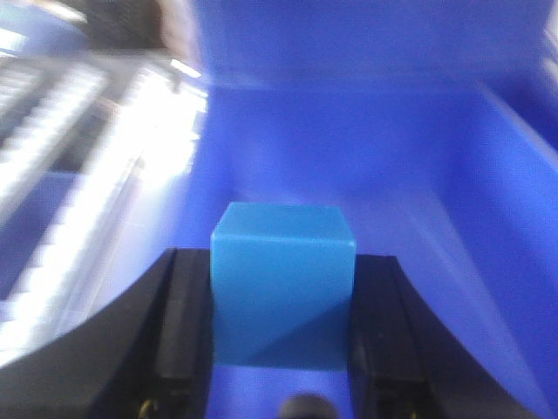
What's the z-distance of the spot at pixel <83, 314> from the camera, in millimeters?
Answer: 426
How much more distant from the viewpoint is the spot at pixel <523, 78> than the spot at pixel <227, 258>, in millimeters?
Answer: 441
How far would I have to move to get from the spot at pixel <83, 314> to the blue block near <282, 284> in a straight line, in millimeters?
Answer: 385
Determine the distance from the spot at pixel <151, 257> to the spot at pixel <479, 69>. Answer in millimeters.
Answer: 457
